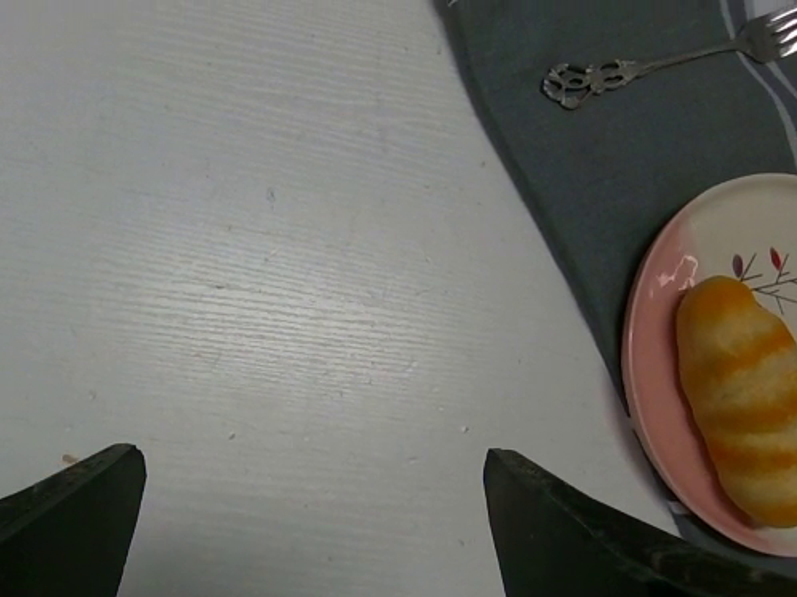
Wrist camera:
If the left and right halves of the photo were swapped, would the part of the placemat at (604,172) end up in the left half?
yes
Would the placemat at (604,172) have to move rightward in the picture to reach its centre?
no
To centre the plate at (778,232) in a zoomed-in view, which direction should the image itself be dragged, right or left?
left
